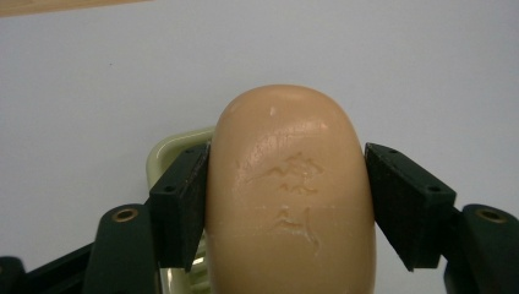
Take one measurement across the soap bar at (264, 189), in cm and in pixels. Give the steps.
Real size ≈ 5.2 cm
Edges: (207, 189), (369, 189)
Size in pixels = 369 - 207 = 162 px
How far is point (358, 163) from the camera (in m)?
0.086
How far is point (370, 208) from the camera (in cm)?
8.4
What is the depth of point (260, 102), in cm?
9.0
